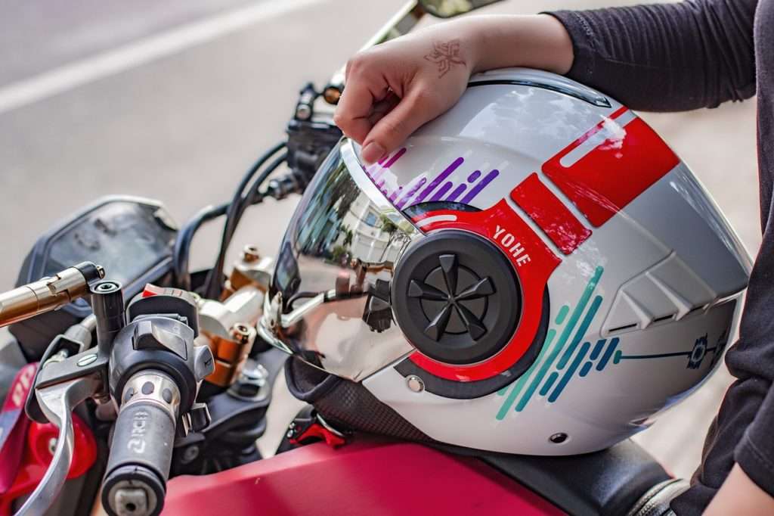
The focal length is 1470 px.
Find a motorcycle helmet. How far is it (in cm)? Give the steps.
Pixel: (507, 278)
Opposite edges: (267, 304), (739, 247)
Size in the image = √((739 − 267)² + (304 − 247)²) = 475 px
True size ≈ 31.7 cm
Distance = focal length × true size / size in the image = 1470 × 31.7 / 475 = 98.1 cm
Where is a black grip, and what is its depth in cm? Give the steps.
Pixel: (139, 460)
Opposite edges: (128, 513), (150, 401)
Size in the image = √((150 − 128)² + (513 − 401)²) = 114 px
True size ≈ 6.2 cm
Distance = focal length × true size / size in the image = 1470 × 6.2 / 114 = 79.9 cm
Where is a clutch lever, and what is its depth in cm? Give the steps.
Pixel: (63, 452)
Opposite edges: (38, 514), (76, 377)
Size in the image = √((76 − 38)² + (514 − 377)²) = 142 px
True size ≈ 8.4 cm
Distance = focal length × true size / size in the image = 1470 × 8.4 / 142 = 87.0 cm
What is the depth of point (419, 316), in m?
0.966
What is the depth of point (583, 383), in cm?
97.4
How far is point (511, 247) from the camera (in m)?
0.953
